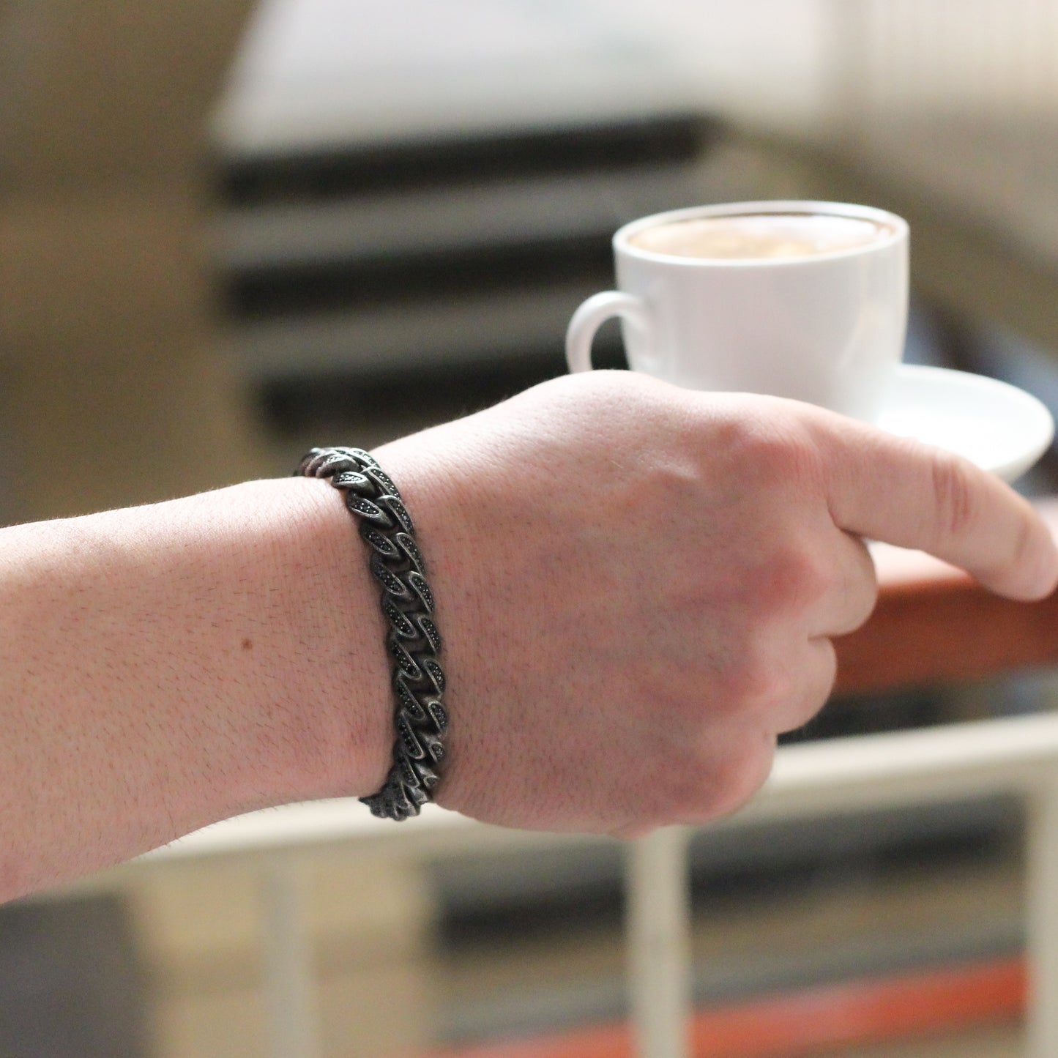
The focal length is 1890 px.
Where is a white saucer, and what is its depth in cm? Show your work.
Pixel: (968, 417)
Opposite edges: (889, 392), (1048, 442)
Size in pixels = √((1048 - 889)² + (442 - 392)²) = 167 px
Actual size ≈ 4.6 cm
Distance = focal length · actual size / size in pixels = 1890 · 4.6 / 167 = 52.1 cm
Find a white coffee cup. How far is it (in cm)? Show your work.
Pixel: (760, 299)
Opposite edges: (589, 299), (906, 306)
Size in pixels = √((906 - 589)² + (306 - 299)²) = 317 px
Actual size ≈ 8.5 cm
Distance = focal length · actual size / size in pixels = 1890 · 8.5 / 317 = 50.7 cm
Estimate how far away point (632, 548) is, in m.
0.458
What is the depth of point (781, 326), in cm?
49.6
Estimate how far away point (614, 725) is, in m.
0.465
